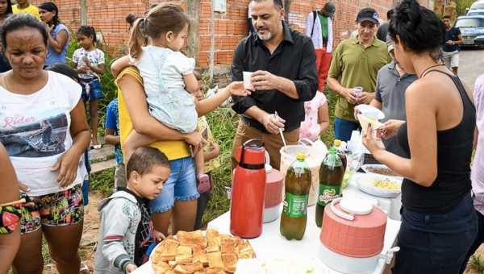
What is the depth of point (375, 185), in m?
2.364
